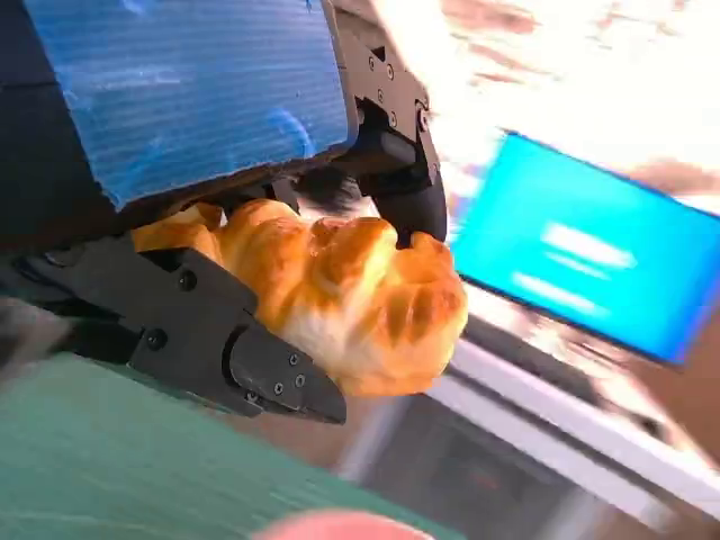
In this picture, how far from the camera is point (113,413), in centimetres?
36.0cm
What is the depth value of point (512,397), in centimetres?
86.0cm
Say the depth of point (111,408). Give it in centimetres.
36.4cm
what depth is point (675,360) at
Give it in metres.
0.868m
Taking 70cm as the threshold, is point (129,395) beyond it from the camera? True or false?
false
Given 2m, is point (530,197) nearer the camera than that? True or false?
true
